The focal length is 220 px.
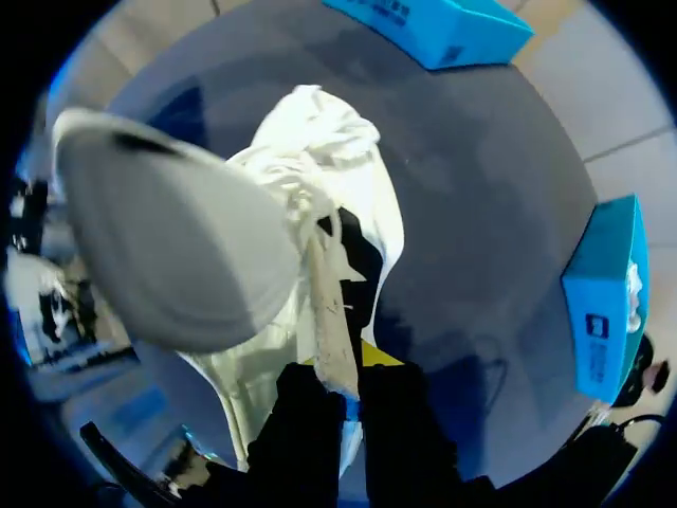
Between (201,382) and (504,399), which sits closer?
(201,382)

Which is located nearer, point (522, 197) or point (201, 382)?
point (201, 382)

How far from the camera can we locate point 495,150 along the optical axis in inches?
9.85

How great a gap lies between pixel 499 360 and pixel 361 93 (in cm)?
41.4

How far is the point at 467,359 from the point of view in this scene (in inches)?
9.34

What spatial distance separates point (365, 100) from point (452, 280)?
254 mm

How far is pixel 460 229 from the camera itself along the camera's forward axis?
0.791 ft

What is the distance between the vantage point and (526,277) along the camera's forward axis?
0.811 feet

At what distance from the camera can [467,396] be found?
23.6cm

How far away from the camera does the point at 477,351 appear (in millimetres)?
238

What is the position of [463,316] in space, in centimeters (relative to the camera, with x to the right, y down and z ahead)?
(13.3, 6.8, 23.8)

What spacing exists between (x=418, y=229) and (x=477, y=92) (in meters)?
0.288

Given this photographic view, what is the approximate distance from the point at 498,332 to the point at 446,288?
0.361 feet

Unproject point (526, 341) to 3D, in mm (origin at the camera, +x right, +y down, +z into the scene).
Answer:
(262, 122, 245)

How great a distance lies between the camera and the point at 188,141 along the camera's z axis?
0.220 m

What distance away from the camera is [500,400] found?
0.786 feet

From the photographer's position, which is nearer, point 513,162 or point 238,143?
point 238,143
